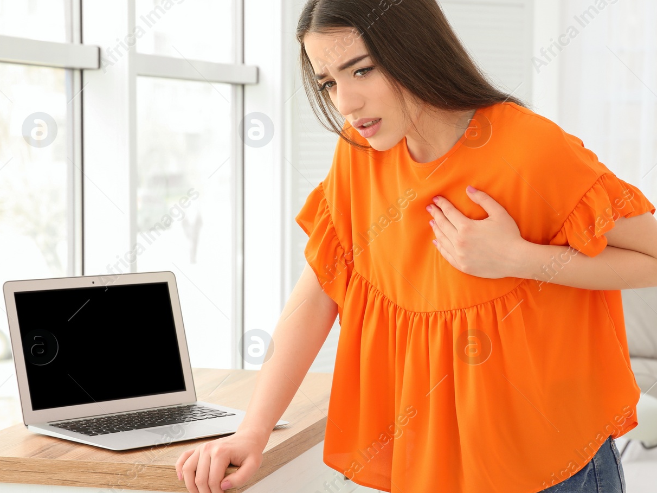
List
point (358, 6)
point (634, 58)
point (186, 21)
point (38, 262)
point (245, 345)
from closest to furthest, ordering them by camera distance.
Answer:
point (358, 6), point (38, 262), point (186, 21), point (245, 345), point (634, 58)

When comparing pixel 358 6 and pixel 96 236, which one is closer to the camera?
pixel 358 6

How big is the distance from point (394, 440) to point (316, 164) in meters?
1.74

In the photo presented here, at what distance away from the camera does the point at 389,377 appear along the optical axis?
1.05m

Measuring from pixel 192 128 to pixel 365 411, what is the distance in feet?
4.71

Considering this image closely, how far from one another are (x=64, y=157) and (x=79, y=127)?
0.09 m

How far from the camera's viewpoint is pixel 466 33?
10.1ft

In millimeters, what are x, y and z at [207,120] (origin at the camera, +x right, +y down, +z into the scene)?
(-363, -380, 2387)

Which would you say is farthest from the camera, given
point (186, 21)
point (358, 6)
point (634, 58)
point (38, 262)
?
point (634, 58)

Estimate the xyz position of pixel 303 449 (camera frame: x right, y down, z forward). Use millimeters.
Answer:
(-37, 307, 1195)

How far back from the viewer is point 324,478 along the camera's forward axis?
51.9 inches

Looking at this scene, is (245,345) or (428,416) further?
(245,345)

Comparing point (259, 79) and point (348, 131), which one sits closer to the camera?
point (348, 131)

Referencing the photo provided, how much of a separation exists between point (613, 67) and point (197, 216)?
2.13 m

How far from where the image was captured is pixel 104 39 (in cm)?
175

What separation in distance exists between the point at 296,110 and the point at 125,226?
92cm

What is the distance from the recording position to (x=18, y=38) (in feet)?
5.11

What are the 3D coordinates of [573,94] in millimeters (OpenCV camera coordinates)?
(1128, -701, 3561)

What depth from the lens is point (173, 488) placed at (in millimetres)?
1009

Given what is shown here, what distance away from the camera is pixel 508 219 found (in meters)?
0.95

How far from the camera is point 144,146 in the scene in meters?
2.06

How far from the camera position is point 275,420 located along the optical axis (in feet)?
3.50

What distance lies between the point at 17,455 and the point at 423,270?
22.9 inches
